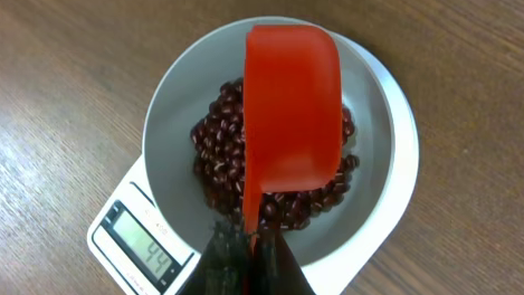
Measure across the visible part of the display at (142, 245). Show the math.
Physical size: about 5.0 cm
Opposite edges: (117, 218), (165, 271)
Apparent size = sqrt((165 - 117)^2 + (271 - 218)^2) = 72 px
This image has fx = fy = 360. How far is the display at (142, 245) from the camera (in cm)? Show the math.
Distance from the camera = focal length * physical size / apparent size = 360 * 5.0 / 72 = 25.0 cm
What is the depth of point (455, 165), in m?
0.222
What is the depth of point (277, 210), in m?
0.196
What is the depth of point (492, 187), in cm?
21.5
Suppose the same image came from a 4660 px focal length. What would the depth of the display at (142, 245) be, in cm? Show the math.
Distance from the camera = focal length * physical size / apparent size = 4660 * 5.0 / 72 = 323.6 cm
